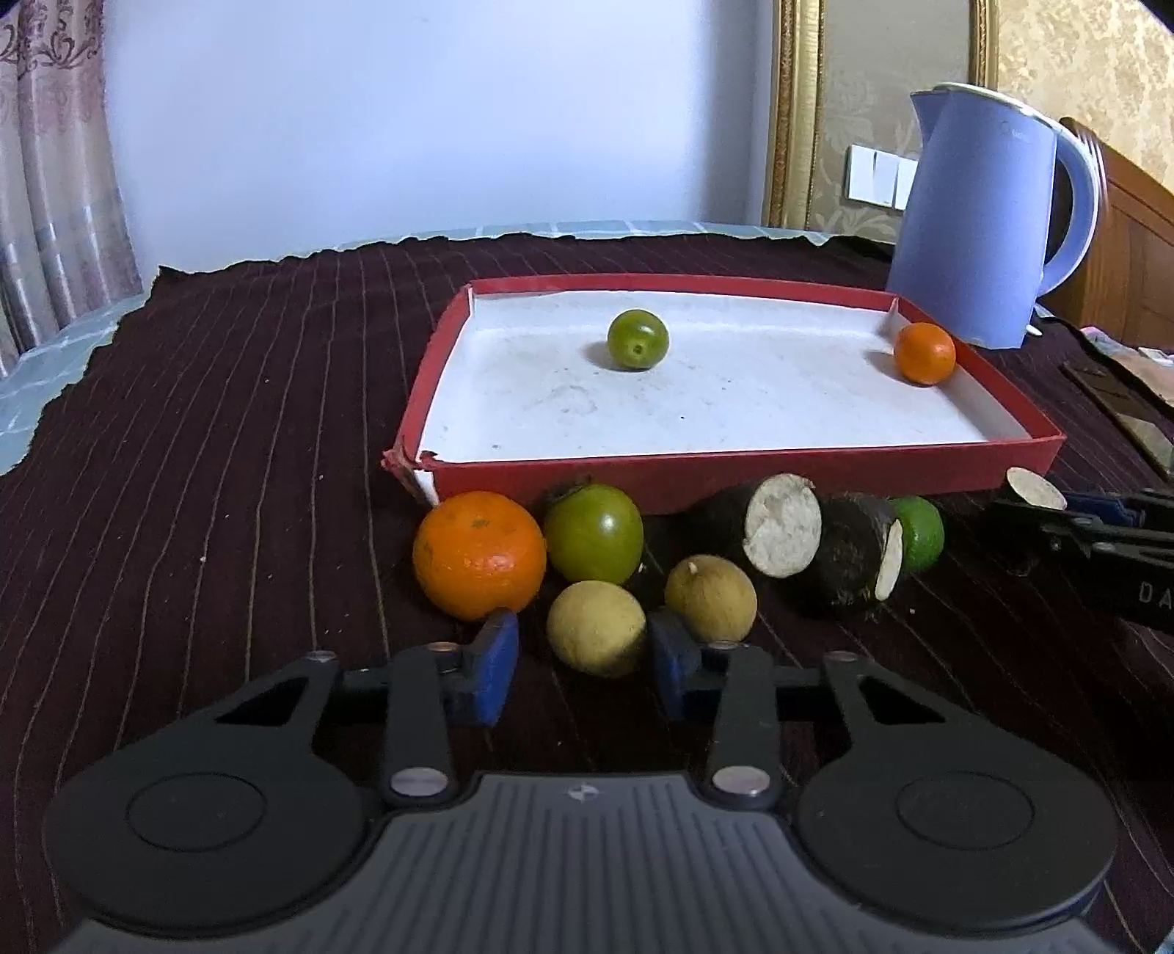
The breadth of the green fruit seen at <637, 336> is about 3.4 cm.
The estimated distance from the blue kettle seen at <972, 243> to the green fruit seen at <637, 336> is 31.8 cm.
The Euclidean distance from the small orange seen at <478, 551> to the red-rimmed white tray seen at <776, 376> measures 21.5 cm.
Comparing how far the green fruit seen at <637, 336> and the small orange seen at <478, 551> are from the camera, the farther is the green fruit.
